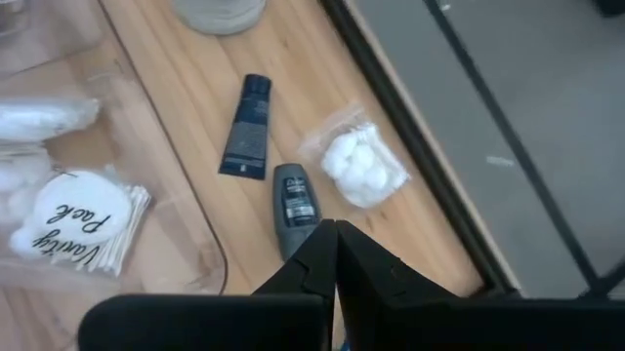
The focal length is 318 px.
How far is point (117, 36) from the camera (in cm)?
32.1
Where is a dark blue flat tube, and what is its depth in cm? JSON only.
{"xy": [249, 139], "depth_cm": 31.9}
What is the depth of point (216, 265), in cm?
30.4
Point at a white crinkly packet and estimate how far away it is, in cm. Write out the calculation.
Pixel: (359, 169)
Endpoints: (324, 123), (389, 196)
Apparent size = sqrt((389 - 324)^2 + (196 - 123)^2) = 98 px
True size ≈ 10.6 cm
Depth = focal length * true size / apparent size = 318 * 10.6 / 98 = 34.4 cm
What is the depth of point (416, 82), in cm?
139.4
